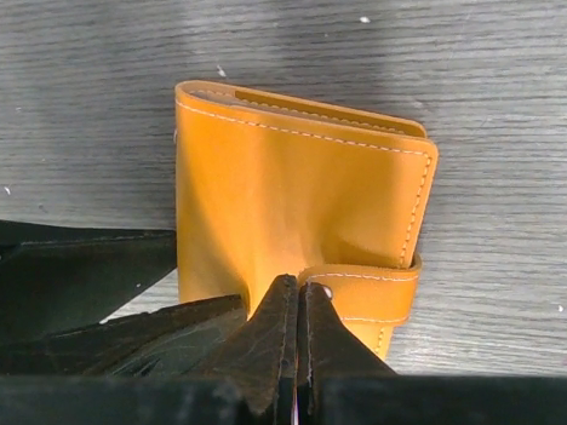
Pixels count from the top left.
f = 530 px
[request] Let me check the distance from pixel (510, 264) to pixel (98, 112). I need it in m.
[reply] The Euclidean distance from pixel (510, 264) to pixel (98, 112) measures 0.144 metres.
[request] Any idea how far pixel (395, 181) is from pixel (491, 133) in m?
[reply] The 3D distance between pixel (395, 181) and pixel (491, 133) comes to 0.032 metres.
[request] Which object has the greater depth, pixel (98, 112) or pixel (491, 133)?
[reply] Between pixel (491, 133) and pixel (98, 112), the one that lies farther from the camera is pixel (98, 112).
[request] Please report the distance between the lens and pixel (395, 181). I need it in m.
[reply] The camera sees pixel (395, 181) at a depth of 0.143 metres.
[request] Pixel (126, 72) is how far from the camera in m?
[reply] The image puts pixel (126, 72) at a depth of 0.168 metres.
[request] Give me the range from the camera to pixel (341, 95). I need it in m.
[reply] From where the picture was taken, pixel (341, 95) is about 0.153 metres away.
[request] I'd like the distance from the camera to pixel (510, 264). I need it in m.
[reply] The distance between the camera and pixel (510, 264) comes out to 0.164 metres.
